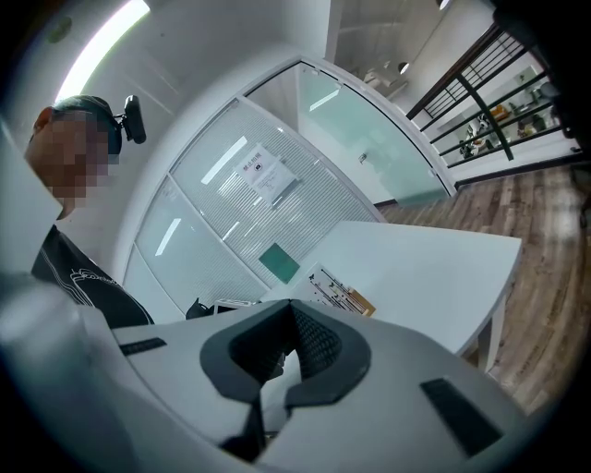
how far between the spot at pixel (253,173) and the spot at pixel (212,210)
(Unit: cm) -> 50.4 cm
I want to know how far the spot at pixel (246,194) is from the camera. (Unit: cm) -> 114.3 cm
How far away does the spot at pixel (253,173) sit from the point where this was shot? (Unit: cm) -> 111.9 cm
I'd like the distance from the camera to the spot at pixel (171,230). (Unit: cm) -> 121.4 cm
how far apart the spot at pixel (245,279) and the spot at pixel (320,182)
(Unit: cm) -> 108.0 cm
The spot at pixel (212,210) — depth? (Unit: cm) -> 117.0 cm
